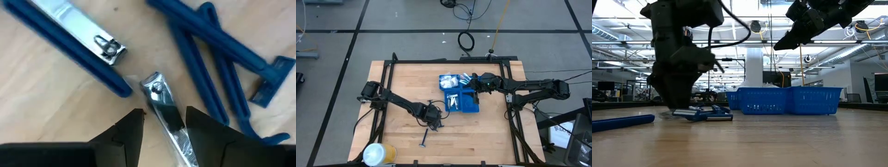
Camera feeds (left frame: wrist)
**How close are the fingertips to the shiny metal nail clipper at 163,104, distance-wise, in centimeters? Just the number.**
1.4

